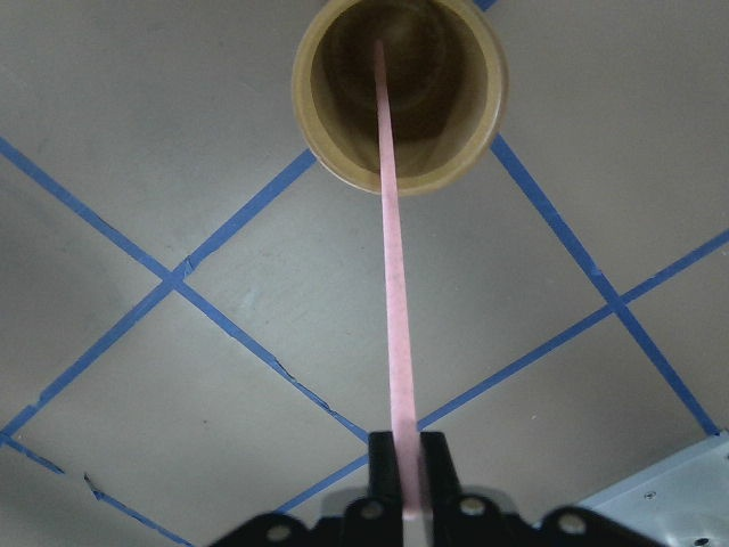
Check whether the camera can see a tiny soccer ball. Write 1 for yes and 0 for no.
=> 0
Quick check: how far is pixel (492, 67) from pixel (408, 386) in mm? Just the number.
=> 123
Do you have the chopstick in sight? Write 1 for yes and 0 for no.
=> 1
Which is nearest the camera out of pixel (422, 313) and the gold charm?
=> not in view
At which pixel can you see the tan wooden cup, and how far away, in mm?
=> (400, 96), 313 millimeters
